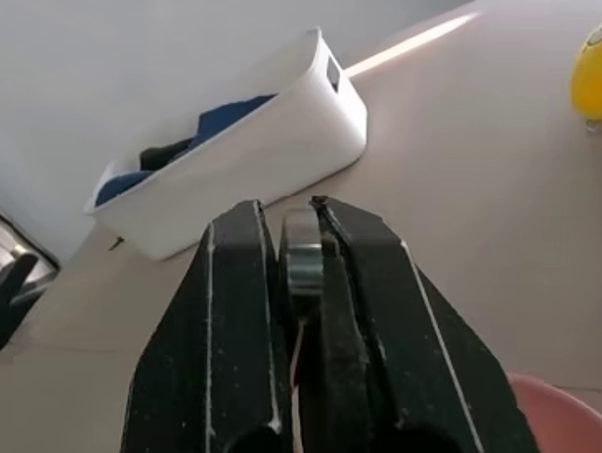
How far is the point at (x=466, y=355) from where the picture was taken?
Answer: about 0.067 m
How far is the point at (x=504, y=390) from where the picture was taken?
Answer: about 0.066 m
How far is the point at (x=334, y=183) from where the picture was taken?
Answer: about 0.533 m
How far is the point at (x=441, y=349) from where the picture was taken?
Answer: about 0.067 m
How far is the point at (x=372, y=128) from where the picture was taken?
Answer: about 0.561 m
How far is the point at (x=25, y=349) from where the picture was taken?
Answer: about 0.688 m
